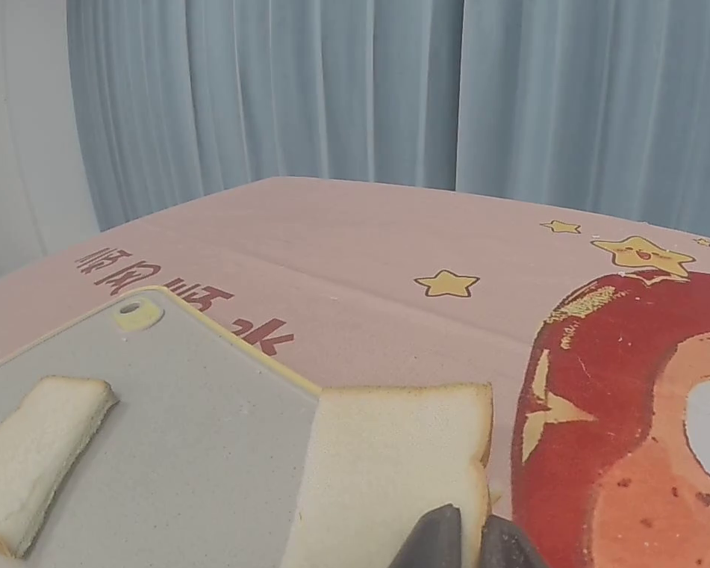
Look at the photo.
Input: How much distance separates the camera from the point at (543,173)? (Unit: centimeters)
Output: Maybe 79.8 cm.
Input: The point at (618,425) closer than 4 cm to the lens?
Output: No
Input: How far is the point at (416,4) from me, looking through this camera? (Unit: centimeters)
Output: It's about 83.3 cm away.
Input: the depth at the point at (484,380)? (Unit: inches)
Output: Somewhere near 5.6 in.
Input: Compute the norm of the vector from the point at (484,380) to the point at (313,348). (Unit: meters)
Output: It comes to 0.077 m.
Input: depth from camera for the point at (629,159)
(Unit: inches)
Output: Looks like 26.6 in.
